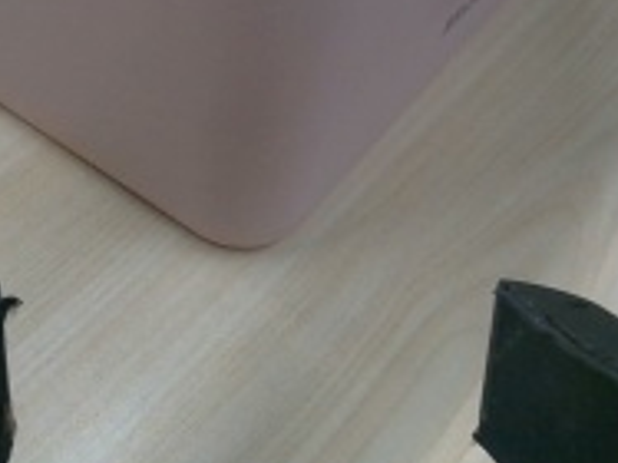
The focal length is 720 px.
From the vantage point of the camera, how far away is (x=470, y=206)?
21.3 centimetres

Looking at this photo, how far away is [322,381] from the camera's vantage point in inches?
6.86

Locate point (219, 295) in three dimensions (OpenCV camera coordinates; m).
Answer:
(-0.023, 0.017, 0.184)

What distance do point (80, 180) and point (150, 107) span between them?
48mm

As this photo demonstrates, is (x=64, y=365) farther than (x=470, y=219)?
No

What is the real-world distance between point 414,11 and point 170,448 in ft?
0.381

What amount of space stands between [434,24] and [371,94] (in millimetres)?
31

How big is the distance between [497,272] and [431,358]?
34mm

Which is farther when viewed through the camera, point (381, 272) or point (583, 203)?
point (583, 203)

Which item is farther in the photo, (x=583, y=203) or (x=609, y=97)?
(x=609, y=97)

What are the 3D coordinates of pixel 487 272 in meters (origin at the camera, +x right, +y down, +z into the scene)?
(0.046, 0.011, 0.201)

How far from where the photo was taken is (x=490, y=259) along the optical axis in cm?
20.4

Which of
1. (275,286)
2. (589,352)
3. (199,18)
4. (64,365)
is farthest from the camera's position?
(275,286)

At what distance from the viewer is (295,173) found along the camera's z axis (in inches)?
6.77

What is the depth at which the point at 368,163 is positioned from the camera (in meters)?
0.217

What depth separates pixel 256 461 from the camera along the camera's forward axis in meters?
0.160

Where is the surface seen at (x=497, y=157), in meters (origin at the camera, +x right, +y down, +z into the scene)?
(0.054, -0.022, 0.226)

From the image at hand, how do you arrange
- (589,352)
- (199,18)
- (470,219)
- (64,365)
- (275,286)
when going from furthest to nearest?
(470,219) → (275,286) → (64,365) → (199,18) → (589,352)

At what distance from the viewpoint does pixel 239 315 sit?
0.181m

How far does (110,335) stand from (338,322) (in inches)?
2.27

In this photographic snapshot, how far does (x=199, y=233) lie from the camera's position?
18.8cm

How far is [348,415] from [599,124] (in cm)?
13.0

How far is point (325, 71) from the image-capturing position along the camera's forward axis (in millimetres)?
150
